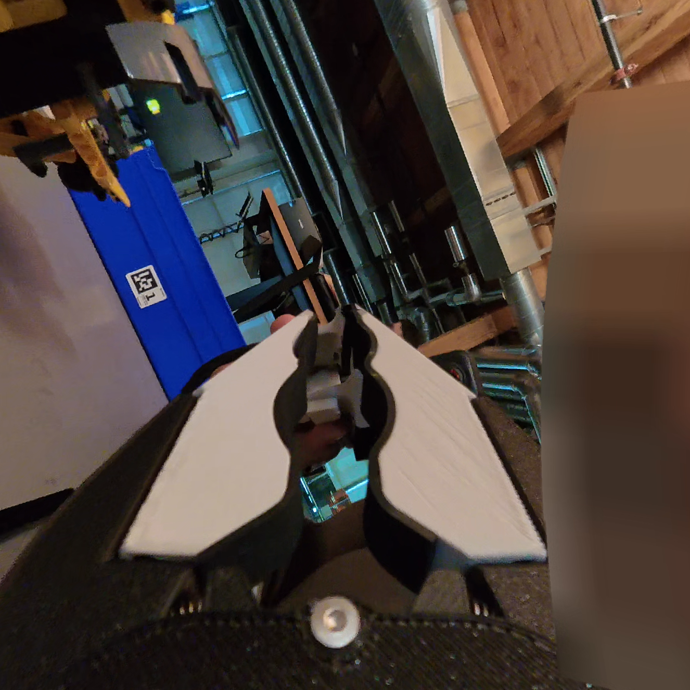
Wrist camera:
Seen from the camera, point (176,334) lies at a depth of 46.7 centimeters.
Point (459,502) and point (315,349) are 6.5 centimeters apart.
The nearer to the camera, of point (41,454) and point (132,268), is point (41,454).
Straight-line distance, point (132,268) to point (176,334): 8.6 centimeters.
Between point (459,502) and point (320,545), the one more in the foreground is point (459,502).
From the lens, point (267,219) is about 191.4 centimeters away.
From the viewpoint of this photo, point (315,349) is 12.3 centimeters away.
